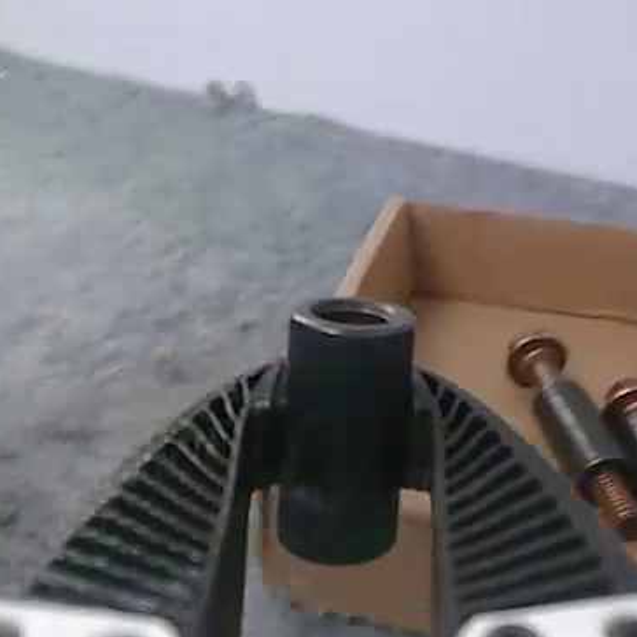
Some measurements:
Would you mind estimating how wide the black sleeve is (centimeters)? No need to be exact.
2 cm
How much length does the black sleeve have (centimeters)? No need to be exact.
4 cm
Camera distance of the black sleeve (centimeters)? No need to be exact.
11 cm
